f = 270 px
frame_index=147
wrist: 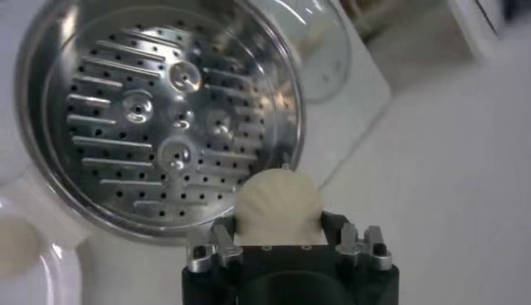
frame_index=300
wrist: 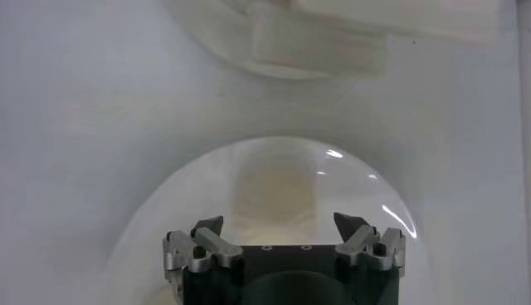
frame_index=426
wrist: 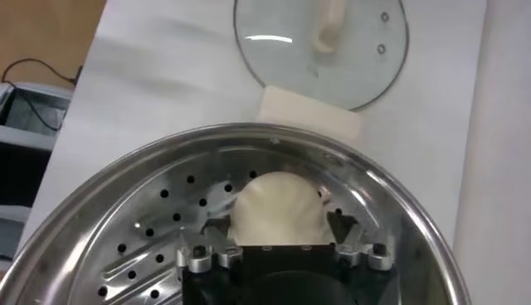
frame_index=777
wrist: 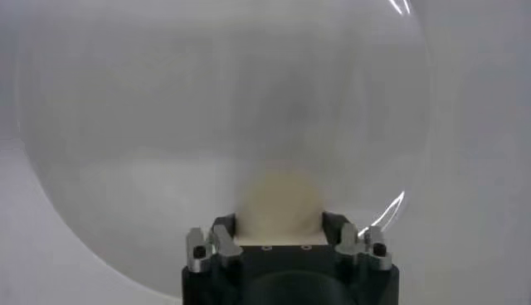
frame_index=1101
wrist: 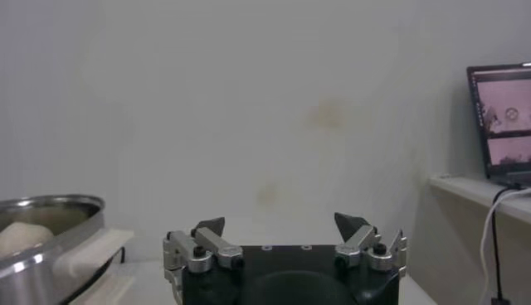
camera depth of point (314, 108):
25.4 inches.
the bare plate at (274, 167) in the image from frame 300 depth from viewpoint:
10.5 inches.
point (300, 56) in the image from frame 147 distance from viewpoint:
24.6 inches.
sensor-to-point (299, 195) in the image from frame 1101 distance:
26.3 inches.
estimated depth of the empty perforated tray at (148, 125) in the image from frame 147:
13.3 inches.
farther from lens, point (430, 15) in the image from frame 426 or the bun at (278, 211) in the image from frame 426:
Point (430, 15) in the image from frame 426.
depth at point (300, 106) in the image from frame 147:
14.1 inches.
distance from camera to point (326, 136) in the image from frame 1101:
25.8 inches.
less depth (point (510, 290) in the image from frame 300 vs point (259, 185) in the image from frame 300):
Point (259, 185) in the image from frame 300.
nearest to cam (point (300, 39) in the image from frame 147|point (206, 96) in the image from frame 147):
Point (206, 96) in the image from frame 147.
